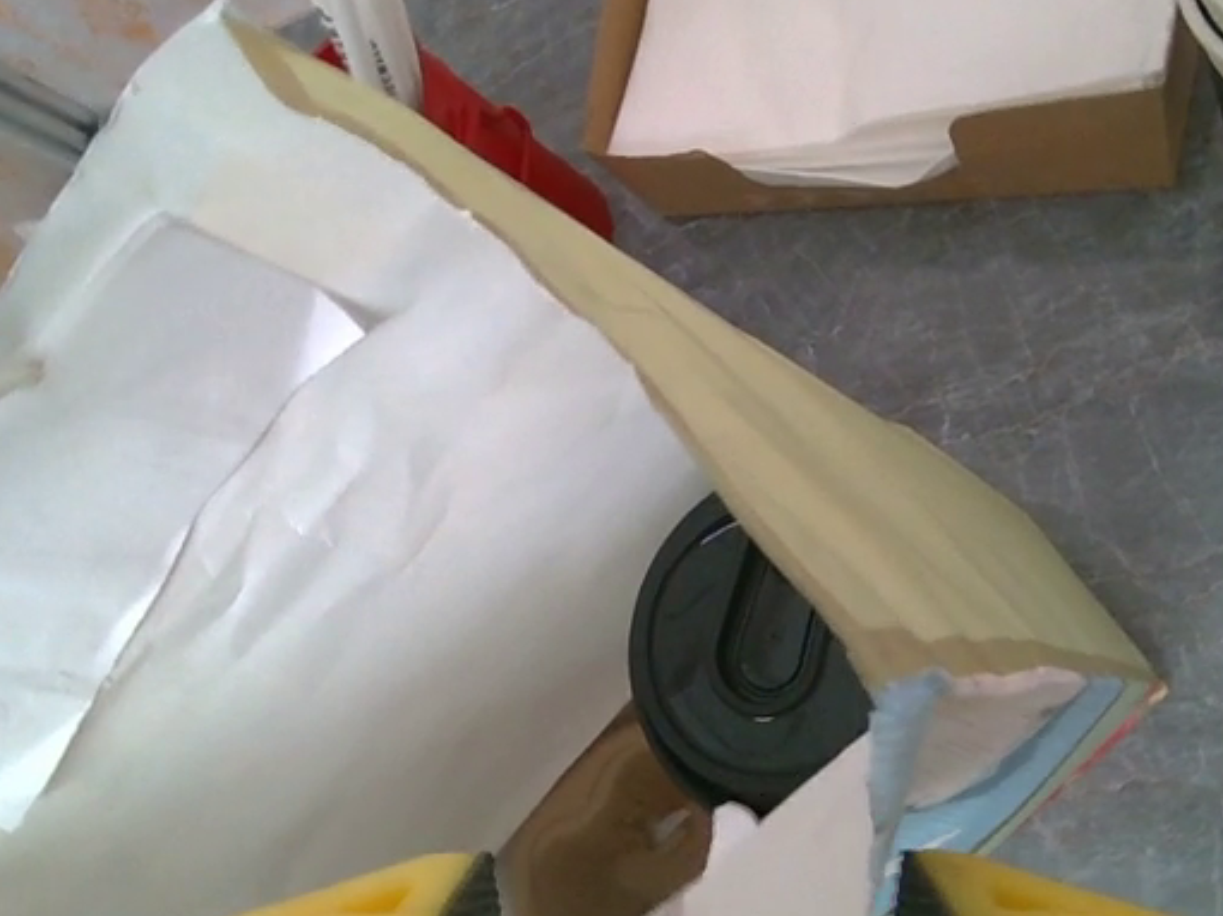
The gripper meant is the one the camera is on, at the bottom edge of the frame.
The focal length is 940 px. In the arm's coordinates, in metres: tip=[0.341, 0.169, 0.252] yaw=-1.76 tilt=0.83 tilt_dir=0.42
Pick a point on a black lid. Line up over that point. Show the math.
Black lid: pixel (749, 696)
Going straight down, the gripper lands at: (1094, 777)
Offset right in the image ≈ -0.053 m
Offset up in the image ≈ 0.023 m
Image right, in the arm's axes = (cos(yaw), sin(yaw)) = (cos(-1.76), sin(-1.76)) = (-0.188, -0.982)
Image up, in the arm's axes = (-sin(yaw), cos(yaw)) = (0.982, -0.188)
Move = offset right × image right + offset up × image up = -0.053 × (-0.188, -0.982) + 0.023 × (0.982, -0.188) = (0.033, 0.048) m
Target = tip + move = (0.341, 0.169) + (0.033, 0.048) = (0.374, 0.217) m
Distance to move = √(0.033² + 0.048²) = 0.058 m
Lined up to begin with (within 0.02 m)? 0.058 ≥ 0.02, so no
